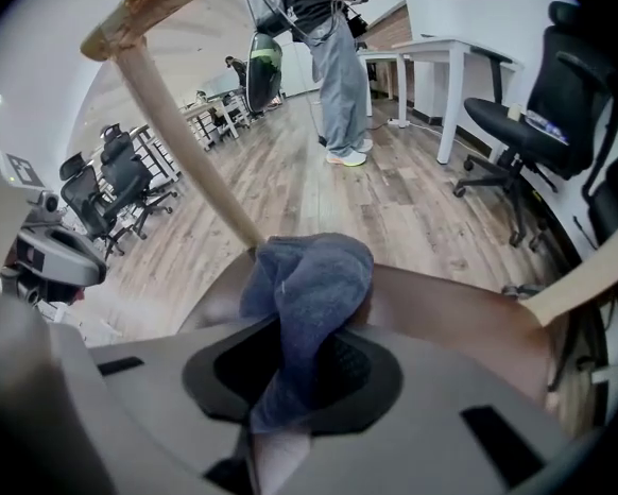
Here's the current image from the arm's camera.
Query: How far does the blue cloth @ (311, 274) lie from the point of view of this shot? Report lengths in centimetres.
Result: Roughly 9.3 cm.
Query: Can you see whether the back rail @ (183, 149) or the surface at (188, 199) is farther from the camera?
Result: My answer is the surface at (188, 199).
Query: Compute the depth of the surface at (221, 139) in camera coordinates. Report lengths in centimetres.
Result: Somewhere near 275.4 cm.
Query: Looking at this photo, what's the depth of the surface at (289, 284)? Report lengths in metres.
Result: Roughly 0.094 m.
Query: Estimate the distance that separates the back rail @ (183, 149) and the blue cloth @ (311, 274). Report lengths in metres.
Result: approx 0.130 m
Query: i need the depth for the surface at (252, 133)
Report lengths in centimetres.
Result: 227.7 cm or so.
